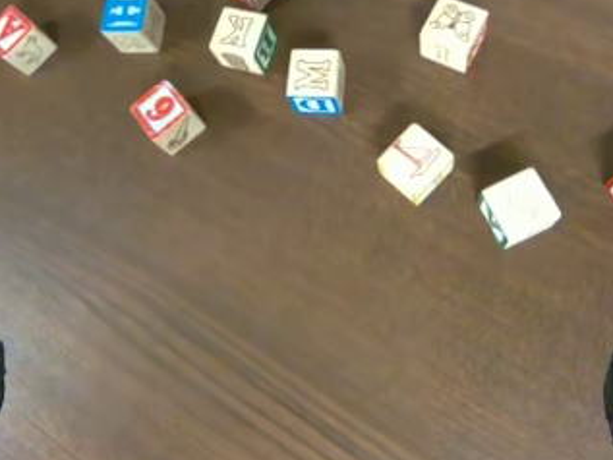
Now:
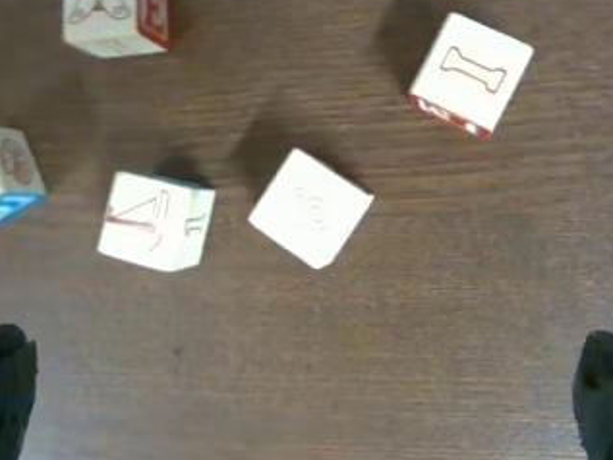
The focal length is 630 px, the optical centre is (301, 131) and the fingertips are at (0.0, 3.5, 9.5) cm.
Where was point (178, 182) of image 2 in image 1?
[447, 149]
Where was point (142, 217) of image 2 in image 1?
[416, 155]
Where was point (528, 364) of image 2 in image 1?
[599, 376]
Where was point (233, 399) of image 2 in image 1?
[395, 297]
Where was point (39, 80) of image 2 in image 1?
[372, 47]
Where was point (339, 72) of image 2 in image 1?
[566, 143]
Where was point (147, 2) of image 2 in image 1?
[476, 40]
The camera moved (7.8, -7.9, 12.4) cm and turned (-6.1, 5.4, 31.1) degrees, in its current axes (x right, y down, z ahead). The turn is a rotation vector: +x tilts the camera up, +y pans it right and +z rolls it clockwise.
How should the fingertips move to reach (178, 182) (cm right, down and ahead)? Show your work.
In image 1: (447, 149)
Lens distortion: small
Without the rotation = (447, 149) rotated by (6.1, -5.4, -31.1) degrees = (360, 23)
Shift in x = 360 − 178 = 182 px
Pixels from centre = 360 − 301 = 59 px
Depth = (focal length × move right − pixels from centre × move ahead) ÷ shift = (630 × 7.8 − 59 × 12.4) ÷ 182 = (4914 − 731.6) ÷ 182 = 4182.4 ÷ 182 = 23.0 cm
Right of the camera = (x − centre x) × depth ÷ focal length = (178 − 301) × 23.0 ÷ 630 = -4.5 cm
Down from the camera = (y − centre y) × depth ÷ focal length = (182 − 131) × 23.0 ÷ 630 = 1.9 cm
From the fingertips = (right, down, depth) − fingertips = (-4.5, 1.9, 23.0) − (0.0, 3.5, 9.5) = (-4.5, -1.6, 13.5) cm
Is that point where the fingertips would close? no
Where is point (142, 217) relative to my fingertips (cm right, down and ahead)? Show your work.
In image 1: (416, 155)
Lens distortion: small
Without the rotation = (416, 155) rotated by (6.1, -5.4, -31.1) degrees = (337, 44)
Shift in x = 337 − 142 = 195 px
Pixels from centre = 337 − 301 = 36 px
Depth = (focal length × move right − pixels from centre × move ahead) ÷ shift = (630 × 7.8 − 36 × 12.4) ÷ 195 = (4914 − 446.4) ÷ 195 = 4467.6 ÷ 195 = 22.9 cm
Right of the camera = (x − centre x) × depth ÷ focal length = (142 − 301) × 22.9 ÷ 630 = -5.8 cm
Down from the camera = (y − centre y) × depth ÷ focal length = (217 − 131) × 22.9 ÷ 630 = 3.1 cm
From the fingertips = (right, down, depth) − fingertips = (-5.8, 3.1, 22.9) − (0.0, 3.5, 9.5) = (-5.8, -0.4, 13.4) cm
Is that point where the fingertips would close? no
